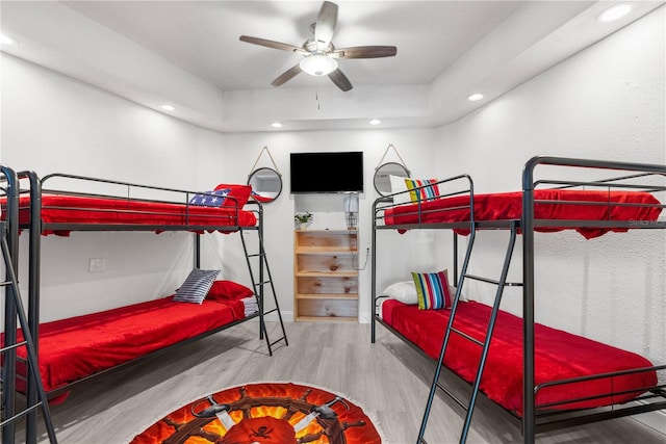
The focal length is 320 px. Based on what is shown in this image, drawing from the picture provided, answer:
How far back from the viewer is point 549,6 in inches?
83.5

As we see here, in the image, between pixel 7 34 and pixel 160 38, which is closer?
pixel 7 34

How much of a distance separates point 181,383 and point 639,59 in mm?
3791

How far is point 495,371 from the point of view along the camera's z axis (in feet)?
5.27

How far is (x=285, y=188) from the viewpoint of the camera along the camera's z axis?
4164mm

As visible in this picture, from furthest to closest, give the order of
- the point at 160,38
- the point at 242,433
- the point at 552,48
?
the point at 160,38 → the point at 552,48 → the point at 242,433

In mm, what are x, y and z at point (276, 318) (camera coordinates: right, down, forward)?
(-730, 1246, 4141)

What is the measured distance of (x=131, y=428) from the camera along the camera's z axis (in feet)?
6.15

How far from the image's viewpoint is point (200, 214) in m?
2.64

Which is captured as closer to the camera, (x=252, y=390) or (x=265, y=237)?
(x=252, y=390)

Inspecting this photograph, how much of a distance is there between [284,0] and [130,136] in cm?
201

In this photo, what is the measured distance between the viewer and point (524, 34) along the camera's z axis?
2.34 m

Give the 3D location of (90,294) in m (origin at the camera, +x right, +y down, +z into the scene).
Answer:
(-2.11, 0.63, 2.79)

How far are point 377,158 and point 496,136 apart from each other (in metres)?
1.40

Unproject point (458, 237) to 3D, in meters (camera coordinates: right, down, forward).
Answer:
(1.44, 0.18, 3.70)

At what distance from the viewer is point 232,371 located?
8.68 ft

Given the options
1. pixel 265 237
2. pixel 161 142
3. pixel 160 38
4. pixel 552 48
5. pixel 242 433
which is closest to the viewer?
pixel 242 433

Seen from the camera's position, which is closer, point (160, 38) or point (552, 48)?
point (552, 48)

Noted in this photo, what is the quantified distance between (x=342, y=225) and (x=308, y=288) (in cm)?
96

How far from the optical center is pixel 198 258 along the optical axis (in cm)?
386

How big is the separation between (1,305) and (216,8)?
102 inches

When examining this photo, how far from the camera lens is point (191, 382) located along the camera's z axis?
97.0 inches

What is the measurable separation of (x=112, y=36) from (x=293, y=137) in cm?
206
